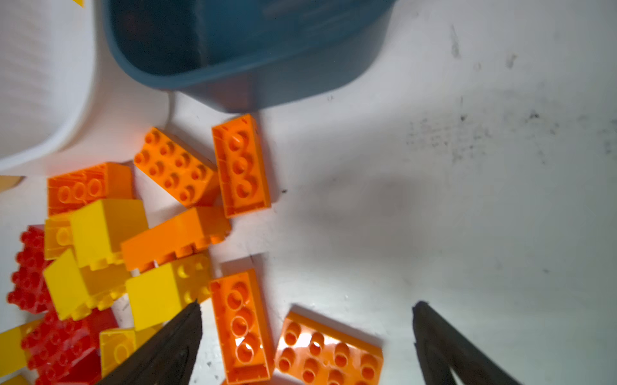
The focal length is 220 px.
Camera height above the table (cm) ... 15.0
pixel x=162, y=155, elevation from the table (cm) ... 2.3
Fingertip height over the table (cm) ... 5.4
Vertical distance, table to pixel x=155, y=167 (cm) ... 2.3
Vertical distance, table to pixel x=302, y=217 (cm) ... 0.0
